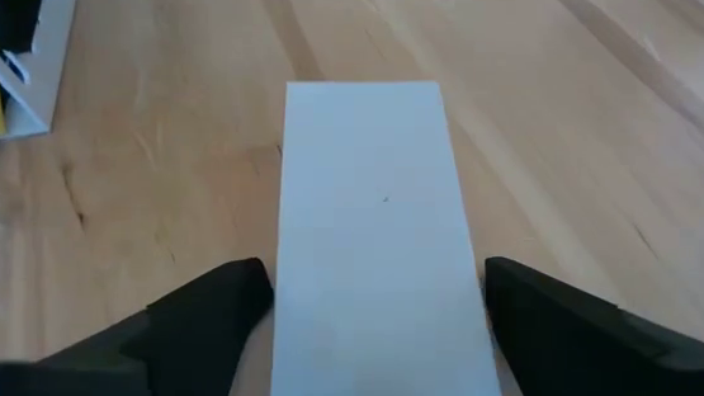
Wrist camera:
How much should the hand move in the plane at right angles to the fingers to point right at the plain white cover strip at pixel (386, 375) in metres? Right 0.000 metres, then down 0.003 metres.
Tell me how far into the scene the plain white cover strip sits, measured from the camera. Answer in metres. Roughly 0.082 metres.
